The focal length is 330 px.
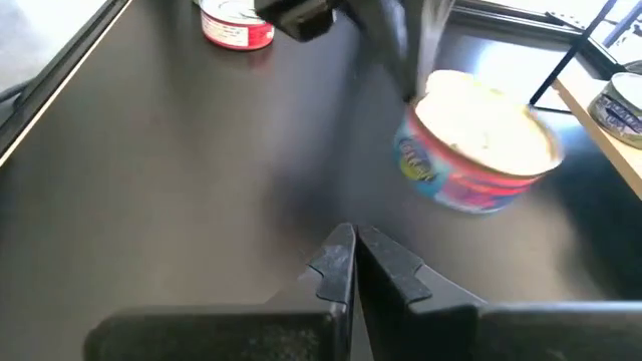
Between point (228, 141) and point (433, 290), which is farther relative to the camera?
point (228, 141)

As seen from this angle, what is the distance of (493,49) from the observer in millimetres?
518

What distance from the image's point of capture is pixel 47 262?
0.196 m

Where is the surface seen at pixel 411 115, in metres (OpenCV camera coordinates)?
(0.045, -0.035, 0.174)

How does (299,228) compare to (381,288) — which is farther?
(299,228)

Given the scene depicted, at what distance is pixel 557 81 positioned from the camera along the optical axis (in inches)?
15.28

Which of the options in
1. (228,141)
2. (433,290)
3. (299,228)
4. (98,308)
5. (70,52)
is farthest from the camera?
(70,52)

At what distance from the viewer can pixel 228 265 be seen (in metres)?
0.216

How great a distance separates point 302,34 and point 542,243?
263 millimetres

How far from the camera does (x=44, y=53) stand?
316 mm

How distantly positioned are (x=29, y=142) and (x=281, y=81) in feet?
0.733

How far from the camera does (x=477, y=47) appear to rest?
50.9 centimetres

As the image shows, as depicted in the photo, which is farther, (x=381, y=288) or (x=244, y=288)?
(x=244, y=288)

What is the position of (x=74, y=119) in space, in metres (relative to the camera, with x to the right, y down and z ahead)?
(-0.210, -0.051, 0.269)

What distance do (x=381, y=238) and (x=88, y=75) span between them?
342 millimetres

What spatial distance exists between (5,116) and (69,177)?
0.089 metres

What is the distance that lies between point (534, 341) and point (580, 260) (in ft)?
1.029

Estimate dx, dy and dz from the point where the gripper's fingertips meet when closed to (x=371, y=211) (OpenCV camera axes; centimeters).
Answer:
(2.6, 0.6, 15.8)

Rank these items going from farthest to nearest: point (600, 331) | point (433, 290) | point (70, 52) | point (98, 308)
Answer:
point (70, 52) → point (98, 308) → point (433, 290) → point (600, 331)

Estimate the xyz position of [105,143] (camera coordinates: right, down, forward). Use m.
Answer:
(-0.177, -0.030, 0.259)

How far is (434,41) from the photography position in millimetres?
177

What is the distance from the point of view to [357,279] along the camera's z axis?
95mm

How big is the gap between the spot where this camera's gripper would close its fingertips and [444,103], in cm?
11.0

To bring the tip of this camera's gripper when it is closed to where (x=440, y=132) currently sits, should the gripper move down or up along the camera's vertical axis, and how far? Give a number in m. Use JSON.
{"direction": "up", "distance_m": 0.042}

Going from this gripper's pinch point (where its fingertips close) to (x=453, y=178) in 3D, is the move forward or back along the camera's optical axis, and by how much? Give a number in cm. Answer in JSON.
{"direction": "forward", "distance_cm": 5.1}

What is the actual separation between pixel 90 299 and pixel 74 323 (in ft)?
0.045

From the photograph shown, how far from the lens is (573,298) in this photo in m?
0.250
